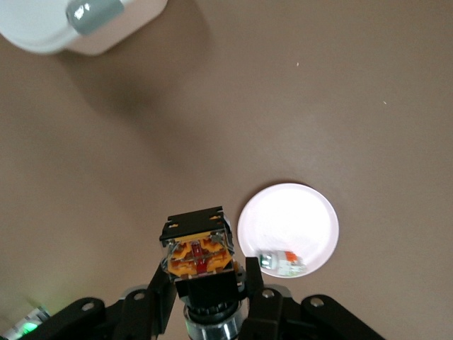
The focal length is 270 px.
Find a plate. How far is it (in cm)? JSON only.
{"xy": [288, 217], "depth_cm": 51.6}
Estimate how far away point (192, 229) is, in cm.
13.9
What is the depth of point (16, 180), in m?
0.53
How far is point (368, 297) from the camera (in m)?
0.54
